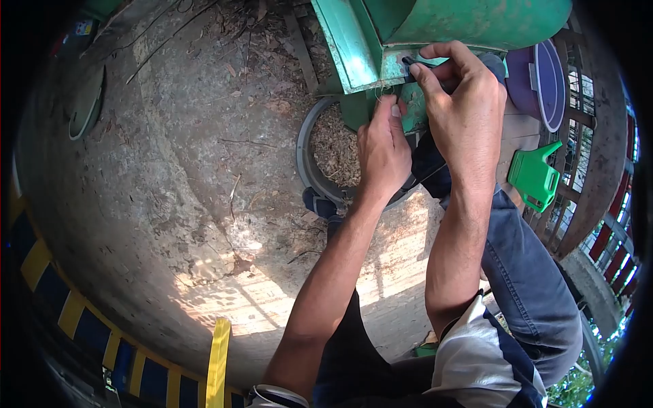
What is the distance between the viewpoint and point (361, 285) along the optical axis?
153.3 cm

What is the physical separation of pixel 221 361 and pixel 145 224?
1.187m

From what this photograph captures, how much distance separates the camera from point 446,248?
0.217 m

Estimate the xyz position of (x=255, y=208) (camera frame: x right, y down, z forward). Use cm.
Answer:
(-38.9, -0.9, 104.7)

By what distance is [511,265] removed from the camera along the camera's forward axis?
0.202 meters

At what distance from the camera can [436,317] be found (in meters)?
0.284

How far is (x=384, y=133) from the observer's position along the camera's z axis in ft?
0.768

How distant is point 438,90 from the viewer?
0.149 metres

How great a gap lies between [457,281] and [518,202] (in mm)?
1139

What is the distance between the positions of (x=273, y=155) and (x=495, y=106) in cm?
91.6

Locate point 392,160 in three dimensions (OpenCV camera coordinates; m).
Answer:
(0.076, -0.059, 0.242)

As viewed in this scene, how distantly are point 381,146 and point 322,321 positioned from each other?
25.6cm

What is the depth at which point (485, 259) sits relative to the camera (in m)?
0.244

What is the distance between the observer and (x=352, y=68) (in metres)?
0.180

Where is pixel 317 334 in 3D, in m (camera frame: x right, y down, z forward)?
(-0.018, 0.191, 0.280)

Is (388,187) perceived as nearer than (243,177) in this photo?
Yes

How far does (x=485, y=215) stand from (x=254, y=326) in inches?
80.92

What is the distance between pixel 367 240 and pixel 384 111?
0.566ft

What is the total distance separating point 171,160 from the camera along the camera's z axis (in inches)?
32.54
